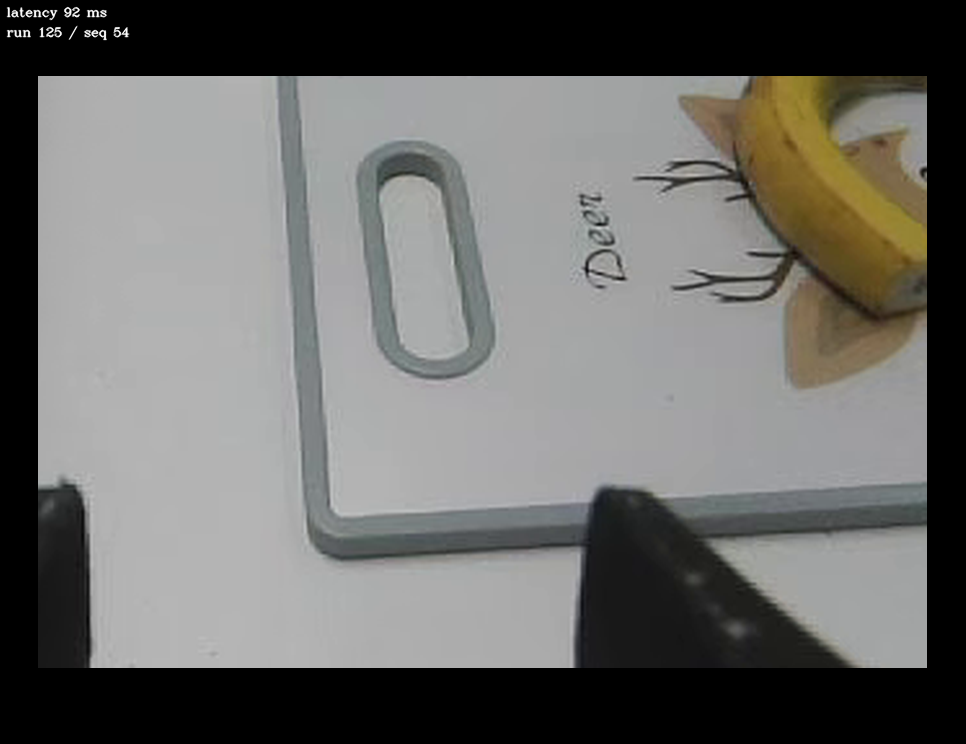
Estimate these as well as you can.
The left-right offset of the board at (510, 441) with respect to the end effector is 60 mm right.
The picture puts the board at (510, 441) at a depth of 405 mm.
